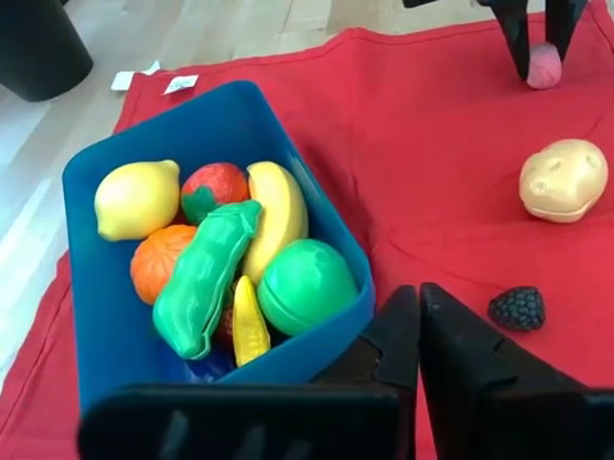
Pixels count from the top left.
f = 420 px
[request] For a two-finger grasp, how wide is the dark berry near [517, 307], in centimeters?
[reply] The dark berry near [517, 307]: about 2.7 cm.
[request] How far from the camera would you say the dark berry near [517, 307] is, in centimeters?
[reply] I'd say 20.7 cm.
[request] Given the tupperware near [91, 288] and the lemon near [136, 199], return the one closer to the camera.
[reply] It looks like the tupperware is nearer.
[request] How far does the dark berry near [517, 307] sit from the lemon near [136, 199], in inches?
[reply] About 8.6 in apart.
